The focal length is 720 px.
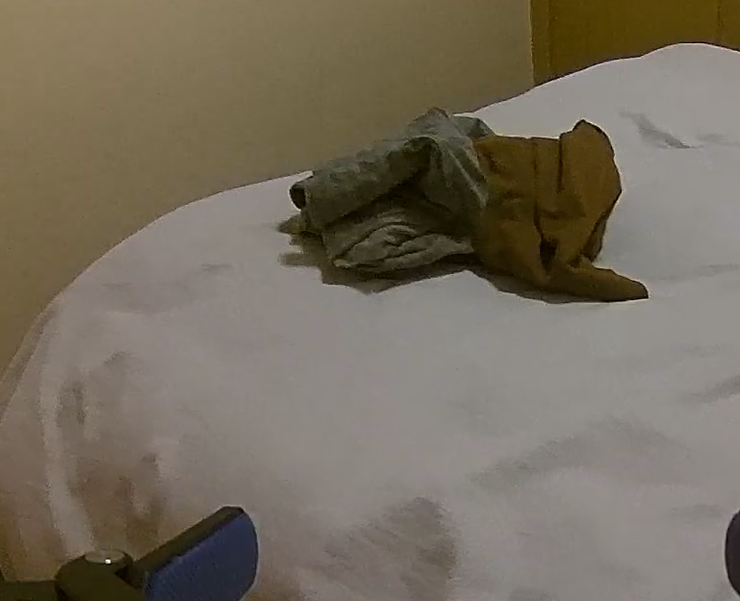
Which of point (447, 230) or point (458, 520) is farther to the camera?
point (447, 230)

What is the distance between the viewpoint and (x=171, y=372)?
46.4 cm

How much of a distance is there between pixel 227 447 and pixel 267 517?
6.0 centimetres

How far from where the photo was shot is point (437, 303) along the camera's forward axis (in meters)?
0.50

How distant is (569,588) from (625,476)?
0.08 metres

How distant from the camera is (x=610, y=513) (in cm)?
31.1

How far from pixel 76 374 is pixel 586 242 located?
15.37 inches

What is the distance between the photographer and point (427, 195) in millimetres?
528

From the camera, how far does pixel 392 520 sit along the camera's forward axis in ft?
1.06

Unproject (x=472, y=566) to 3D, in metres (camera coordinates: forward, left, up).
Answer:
(0.297, -0.043, -0.117)

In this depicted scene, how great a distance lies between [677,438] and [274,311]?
0.29 m

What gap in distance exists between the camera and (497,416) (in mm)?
383

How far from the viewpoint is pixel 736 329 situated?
443mm

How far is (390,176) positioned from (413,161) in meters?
0.02

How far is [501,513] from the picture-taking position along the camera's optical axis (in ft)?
1.05

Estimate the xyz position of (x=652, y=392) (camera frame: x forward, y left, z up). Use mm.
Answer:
(386, -162, -53)

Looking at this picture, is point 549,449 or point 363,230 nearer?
point 549,449

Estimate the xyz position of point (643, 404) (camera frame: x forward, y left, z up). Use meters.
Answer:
(0.377, -0.153, -0.058)

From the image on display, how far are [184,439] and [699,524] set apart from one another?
0.29 metres

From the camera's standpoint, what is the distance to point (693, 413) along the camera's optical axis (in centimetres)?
36.7
